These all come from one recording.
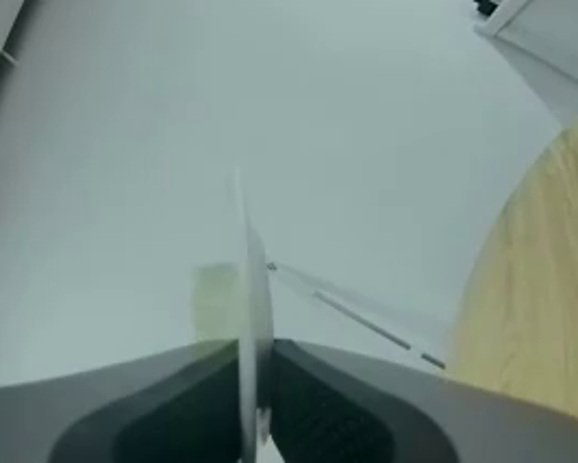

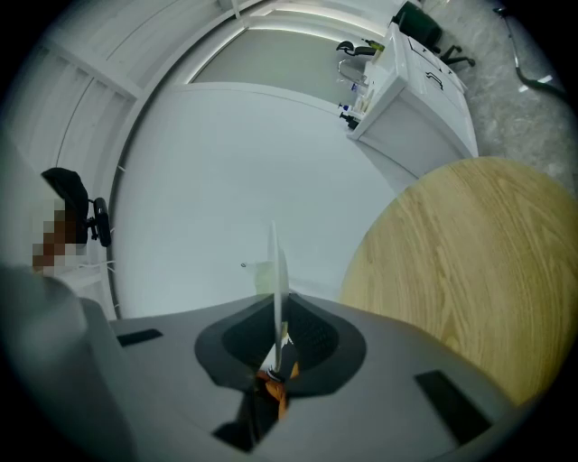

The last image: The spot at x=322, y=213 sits 31 in from the camera.
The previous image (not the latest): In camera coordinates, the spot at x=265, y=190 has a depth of 41 in.
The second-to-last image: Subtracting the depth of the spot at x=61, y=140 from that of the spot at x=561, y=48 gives -15 in.
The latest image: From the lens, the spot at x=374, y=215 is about 31 in away.
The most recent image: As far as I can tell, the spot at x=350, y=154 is 30 in from the camera.
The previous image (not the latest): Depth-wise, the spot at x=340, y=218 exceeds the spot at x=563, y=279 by 25 in.
